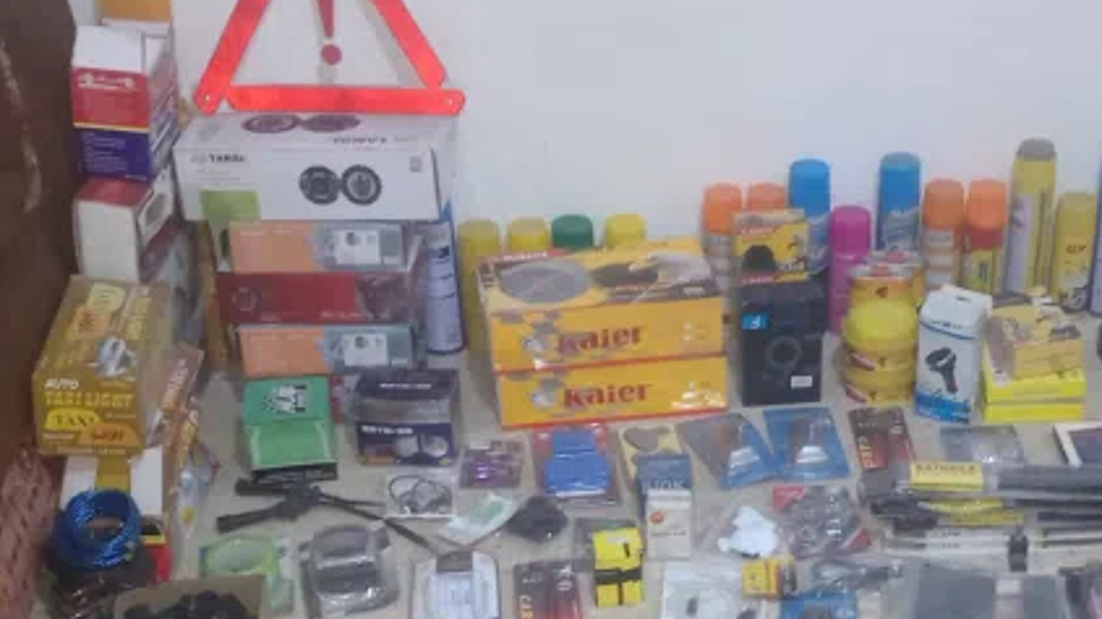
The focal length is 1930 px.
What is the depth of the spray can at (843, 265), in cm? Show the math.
Edges: (840, 205), (838, 334)
True span: about 20.7 cm
Apparent span = sqrt((840 - 838)^2 + (334 - 205)^2) = 129 px
Distance from the camera = focal length * true span / apparent span = 1930 * 20.7 / 129 = 309.7 cm
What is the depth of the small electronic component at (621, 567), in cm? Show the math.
Edges: (616, 527), (621, 606)
True span: about 10.5 cm
Apparent span = sqrt((621 - 616)^2 + (606 - 527)^2) = 79 px
Distance from the camera = focal length * true span / apparent span = 1930 * 10.5 / 79 = 256.5 cm
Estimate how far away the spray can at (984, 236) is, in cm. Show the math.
Edges: (989, 178), (981, 292)
True span: about 18.5 cm
Apparent span = sqrt((989 - 981)^2 + (292 - 178)^2) = 114 px
Distance from the camera = focal length * true span / apparent span = 1930 * 18.5 / 114 = 313.2 cm
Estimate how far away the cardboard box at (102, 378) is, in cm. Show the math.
Edges: (94, 278), (94, 456)
True span: about 24.4 cm
Apparent span = 456 - 278 = 178 px
Distance from the camera = focal length * true span / apparent span = 1930 * 24.4 / 178 = 264.6 cm
